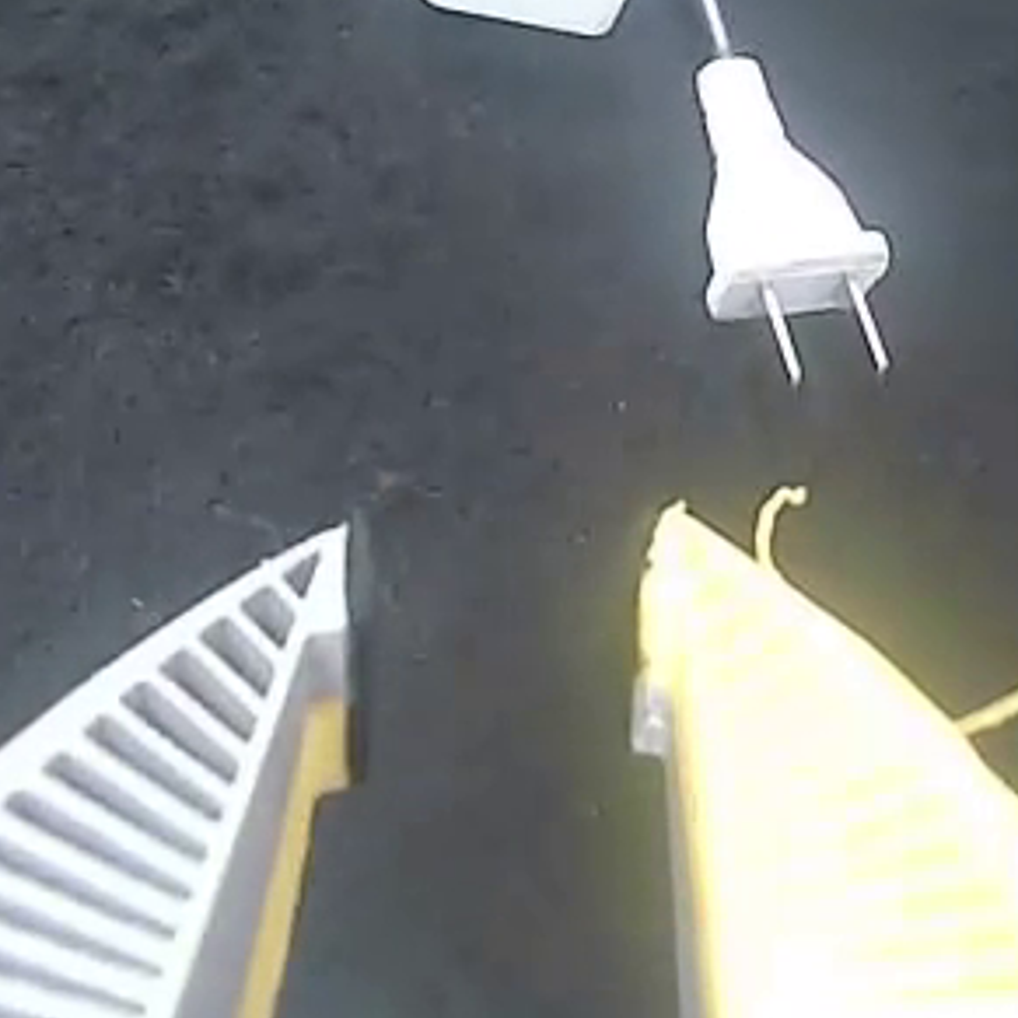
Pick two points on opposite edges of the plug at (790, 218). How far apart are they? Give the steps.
Physical size ≈ 2.0 cm
Edges: (707, 222), (854, 215)
Size in pixels = √((854 − 707)² + (222 − 215)²) = 147 px
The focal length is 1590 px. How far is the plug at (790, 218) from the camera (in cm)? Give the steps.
Distance = focal length × physical size ÷ size in pixels = 1590 × 2.0 ÷ 147 = 21.6 cm
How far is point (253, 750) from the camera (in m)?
0.105
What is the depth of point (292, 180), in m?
0.216
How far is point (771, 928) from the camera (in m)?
0.090
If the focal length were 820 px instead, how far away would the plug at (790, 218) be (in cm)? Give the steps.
Distance = focal length × physical size ÷ size in pixels = 820 × 2.0 ÷ 147 = 11.2 cm
